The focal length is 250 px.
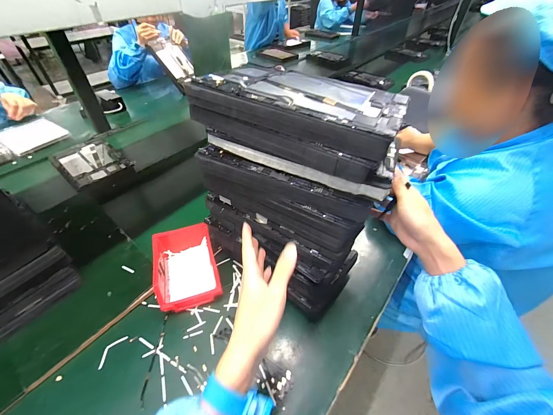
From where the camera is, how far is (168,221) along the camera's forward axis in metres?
0.625

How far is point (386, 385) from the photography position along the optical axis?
100.9 cm

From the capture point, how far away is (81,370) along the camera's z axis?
393 millimetres

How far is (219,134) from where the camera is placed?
0.328 metres

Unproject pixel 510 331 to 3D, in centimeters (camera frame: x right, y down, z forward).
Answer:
(26.1, 13.8, 27.9)

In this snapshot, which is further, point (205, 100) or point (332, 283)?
point (332, 283)

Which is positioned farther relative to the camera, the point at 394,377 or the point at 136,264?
the point at 394,377

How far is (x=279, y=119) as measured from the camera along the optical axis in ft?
0.881

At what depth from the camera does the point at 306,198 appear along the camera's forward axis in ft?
1.021

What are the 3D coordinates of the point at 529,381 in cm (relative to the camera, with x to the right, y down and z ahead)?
(26.8, 18.4, 26.6)

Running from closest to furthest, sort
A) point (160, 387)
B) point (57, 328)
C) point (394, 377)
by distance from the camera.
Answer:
point (160, 387) < point (57, 328) < point (394, 377)

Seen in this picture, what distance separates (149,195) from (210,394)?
105.9cm

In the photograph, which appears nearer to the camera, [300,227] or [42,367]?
[300,227]

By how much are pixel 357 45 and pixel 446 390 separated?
2504mm

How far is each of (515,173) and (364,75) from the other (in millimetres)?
1221

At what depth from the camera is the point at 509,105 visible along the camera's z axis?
404 mm

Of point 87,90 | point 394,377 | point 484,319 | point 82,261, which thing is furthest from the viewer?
point 394,377

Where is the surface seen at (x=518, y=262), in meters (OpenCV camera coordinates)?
(0.445, 0.101, 0.462)

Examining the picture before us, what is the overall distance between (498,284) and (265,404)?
0.948 ft

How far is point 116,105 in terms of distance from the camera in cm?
102.8

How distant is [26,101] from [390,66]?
6.582 feet

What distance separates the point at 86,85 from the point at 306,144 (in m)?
0.910

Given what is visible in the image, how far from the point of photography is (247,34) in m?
1.806
